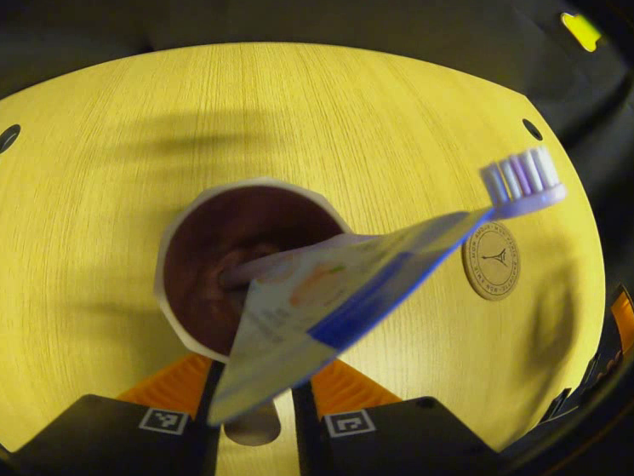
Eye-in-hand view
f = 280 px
How far does the camera sit from pixel 390,197? [cm] No need to be exact. Don't use digits.
Twenty-two centimetres
I'd like the distance from the camera to pixel 79,123. [cm] No need to be exact. Don't use digits.
Eighteen centimetres
Need depth of pixel 311,176 from the camera. [cm] No need to be exact. Don't use digits.
Twenty-two centimetres
i need the depth for pixel 350,174
[cm] No need to be exact. Don't use digits.
Twenty-two centimetres
what depth is pixel 409,317 at
[cm] No need to be exact. Don't use digits.
Twenty centimetres
Report the depth value at pixel 78,112. [cm] No need to be exact. Don't use digits.
Eighteen centimetres
